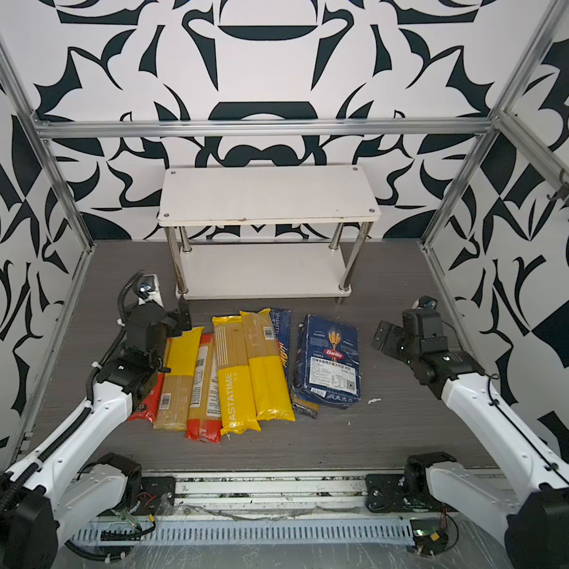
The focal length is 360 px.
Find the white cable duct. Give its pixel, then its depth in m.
(79, 535), 0.710 m
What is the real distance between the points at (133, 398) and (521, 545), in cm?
54.1
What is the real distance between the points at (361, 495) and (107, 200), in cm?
105.4
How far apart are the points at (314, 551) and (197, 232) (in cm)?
93.0
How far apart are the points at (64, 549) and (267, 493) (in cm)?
40.6
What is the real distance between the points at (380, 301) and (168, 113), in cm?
80.1
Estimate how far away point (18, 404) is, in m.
0.892
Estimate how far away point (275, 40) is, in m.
0.798
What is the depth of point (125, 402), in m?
0.552
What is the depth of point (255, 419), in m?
0.810
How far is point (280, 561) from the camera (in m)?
0.683
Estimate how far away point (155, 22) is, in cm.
78.0
